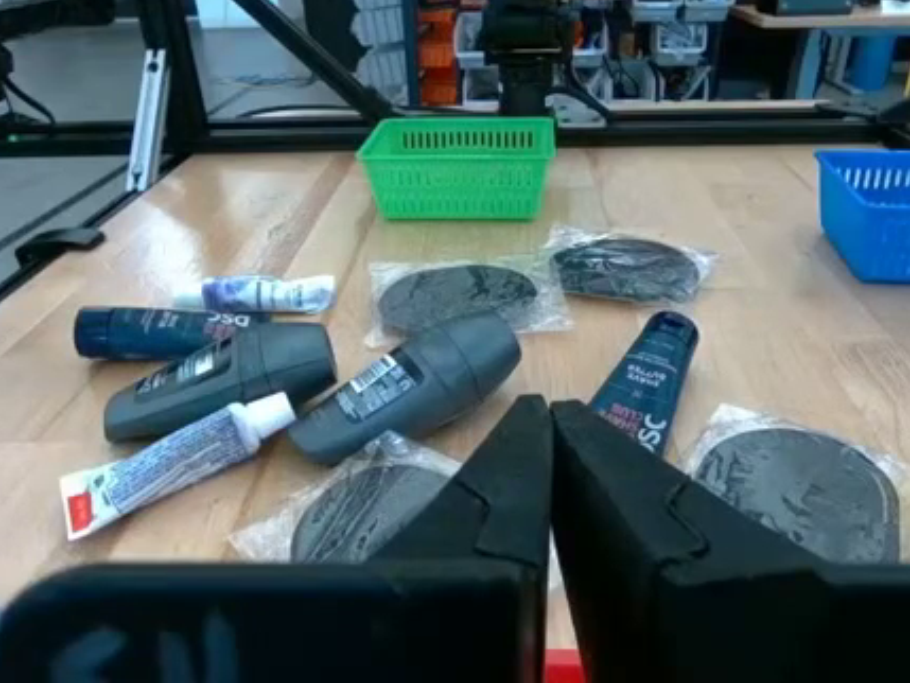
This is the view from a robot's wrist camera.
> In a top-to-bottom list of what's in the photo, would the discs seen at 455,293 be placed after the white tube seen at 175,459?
No
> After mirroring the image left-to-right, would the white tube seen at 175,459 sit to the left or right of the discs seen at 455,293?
Right
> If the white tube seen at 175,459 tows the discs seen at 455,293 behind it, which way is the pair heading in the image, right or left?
Left
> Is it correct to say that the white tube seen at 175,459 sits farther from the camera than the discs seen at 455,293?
No
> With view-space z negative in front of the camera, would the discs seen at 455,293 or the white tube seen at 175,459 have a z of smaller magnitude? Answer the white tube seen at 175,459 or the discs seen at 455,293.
The white tube
